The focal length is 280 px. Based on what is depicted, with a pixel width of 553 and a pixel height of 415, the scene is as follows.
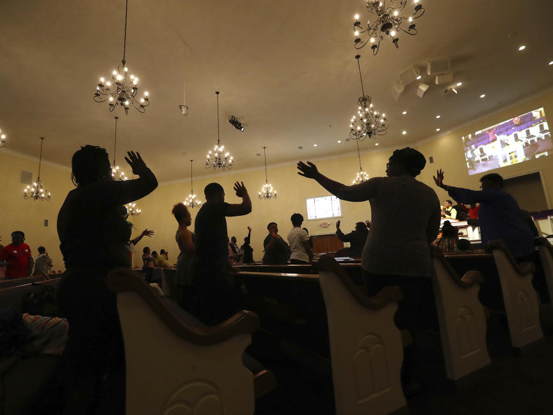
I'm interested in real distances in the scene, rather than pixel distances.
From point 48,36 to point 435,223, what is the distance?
6902 millimetres

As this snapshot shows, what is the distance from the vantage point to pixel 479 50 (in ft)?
21.5

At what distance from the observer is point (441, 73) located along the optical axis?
22.5ft

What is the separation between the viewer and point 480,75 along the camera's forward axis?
754 centimetres

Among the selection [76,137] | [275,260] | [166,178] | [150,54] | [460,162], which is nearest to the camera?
[275,260]

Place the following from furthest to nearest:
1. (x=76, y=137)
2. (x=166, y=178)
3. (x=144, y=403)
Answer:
(x=166, y=178) → (x=76, y=137) → (x=144, y=403)

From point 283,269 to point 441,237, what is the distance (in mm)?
2196

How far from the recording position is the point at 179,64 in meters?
5.99

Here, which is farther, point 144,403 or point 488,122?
point 488,122

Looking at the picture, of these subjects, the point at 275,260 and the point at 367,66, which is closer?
the point at 275,260

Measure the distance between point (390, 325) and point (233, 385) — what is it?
88 cm

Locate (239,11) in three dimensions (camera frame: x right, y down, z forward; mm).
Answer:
(-647, -3435, 4838)

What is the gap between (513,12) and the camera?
18.1 feet

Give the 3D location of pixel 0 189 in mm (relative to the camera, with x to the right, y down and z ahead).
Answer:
(-9271, -593, 9124)

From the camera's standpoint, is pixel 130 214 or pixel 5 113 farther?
pixel 130 214

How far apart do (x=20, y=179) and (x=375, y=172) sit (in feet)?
45.3

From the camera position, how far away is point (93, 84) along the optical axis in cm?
639

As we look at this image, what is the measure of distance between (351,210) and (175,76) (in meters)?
8.95

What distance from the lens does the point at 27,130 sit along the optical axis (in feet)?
27.2

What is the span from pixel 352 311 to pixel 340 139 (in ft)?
34.5

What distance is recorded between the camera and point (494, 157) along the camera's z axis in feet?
32.3

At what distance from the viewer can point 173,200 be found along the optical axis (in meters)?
14.2

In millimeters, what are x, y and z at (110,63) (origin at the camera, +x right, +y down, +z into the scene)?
(-3501, -3027, 5762)
